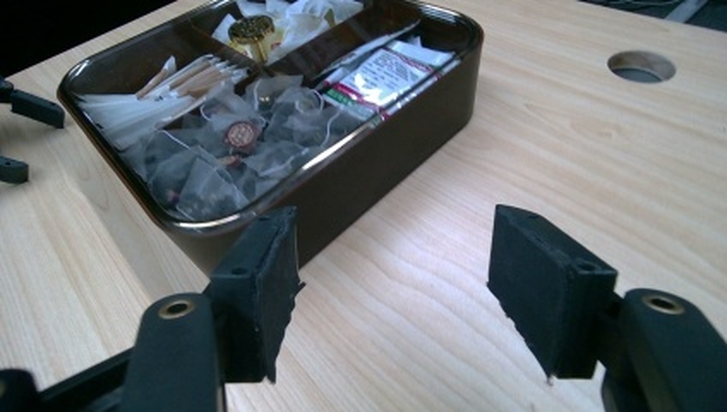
The red-and-white packet seen at column 386, row 72 is at a depth of 26.3 centimeters.
In this image, the depth of point column 96, row 263 is roughly 25.5 centimeters.
The camera sees point column 225, row 313 at a depth of 7.0 centimeters.
In the real scene, the red-and-white packet seen at column 386, row 72 and point column 350, row 151 are separated by 8.9 centimeters, point to point.
The distance between the lens and point column 95, row 265 is 25.4 centimeters.
The distance separating point column 96, row 263 and point column 107, row 107 is roughly 11.4 centimeters.
